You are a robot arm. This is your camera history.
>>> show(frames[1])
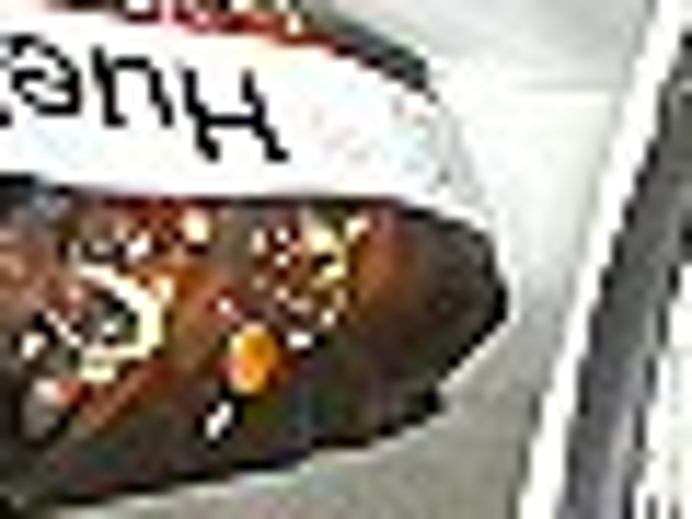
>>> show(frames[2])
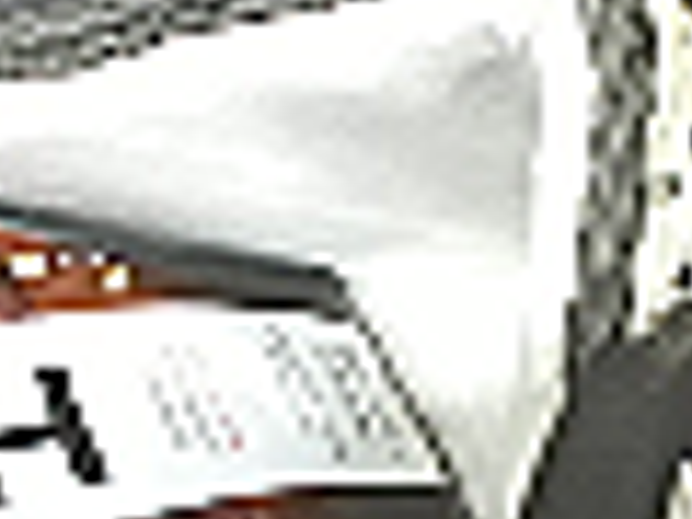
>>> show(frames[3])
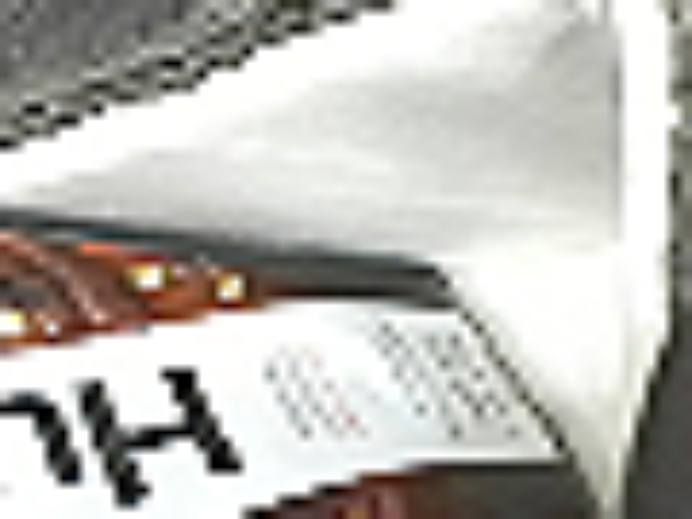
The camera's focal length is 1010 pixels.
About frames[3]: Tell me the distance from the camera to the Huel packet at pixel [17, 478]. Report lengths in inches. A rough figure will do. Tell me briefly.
9 inches.

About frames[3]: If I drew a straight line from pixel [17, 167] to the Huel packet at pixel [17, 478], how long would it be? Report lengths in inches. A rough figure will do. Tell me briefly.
About 4 inches.

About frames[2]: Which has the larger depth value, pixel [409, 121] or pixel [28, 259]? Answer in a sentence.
My answer is pixel [28, 259].

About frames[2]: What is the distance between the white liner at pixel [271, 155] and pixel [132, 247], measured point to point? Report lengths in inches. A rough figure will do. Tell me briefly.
Approximately 3 inches.

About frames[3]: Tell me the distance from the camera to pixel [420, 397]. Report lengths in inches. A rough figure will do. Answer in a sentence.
Its depth is about 11 inches.

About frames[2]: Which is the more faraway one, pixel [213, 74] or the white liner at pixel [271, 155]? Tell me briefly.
Probably the white liner at pixel [271, 155].

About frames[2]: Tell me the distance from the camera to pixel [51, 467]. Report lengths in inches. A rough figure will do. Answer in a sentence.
It's roughly 9 inches from the lens.

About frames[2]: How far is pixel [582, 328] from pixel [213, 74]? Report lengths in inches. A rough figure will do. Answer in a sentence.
The distance is about 4 inches.

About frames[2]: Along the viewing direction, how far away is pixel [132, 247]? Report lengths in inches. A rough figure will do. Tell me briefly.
12 inches from the camera.

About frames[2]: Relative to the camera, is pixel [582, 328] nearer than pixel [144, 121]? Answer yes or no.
yes

